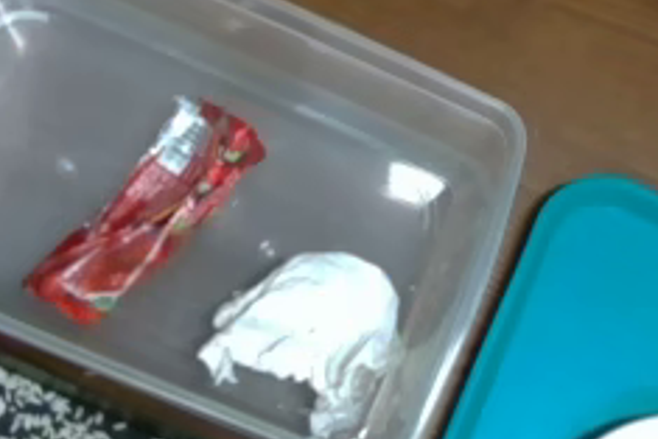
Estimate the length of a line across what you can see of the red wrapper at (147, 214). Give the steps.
Physical size ≈ 13.0 cm
Opposite edges: (64, 312), (231, 116)
Size in the image = √((231 - 64)² + (312 - 116)²) = 257 px
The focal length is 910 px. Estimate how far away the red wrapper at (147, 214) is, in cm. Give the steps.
Depth = focal length × physical size / size in the image = 910 × 13.0 / 257 = 46.0 cm
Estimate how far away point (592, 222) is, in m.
0.543
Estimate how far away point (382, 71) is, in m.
0.453
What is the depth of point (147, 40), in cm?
52.1
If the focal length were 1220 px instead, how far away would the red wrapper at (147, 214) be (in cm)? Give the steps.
Depth = focal length × physical size / size in the image = 1220 × 13.0 / 257 = 61.7 cm
